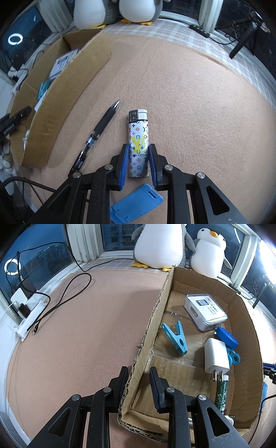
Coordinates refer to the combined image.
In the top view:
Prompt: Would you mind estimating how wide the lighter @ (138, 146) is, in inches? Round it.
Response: 1 in

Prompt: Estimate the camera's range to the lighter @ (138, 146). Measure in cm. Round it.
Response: 11 cm

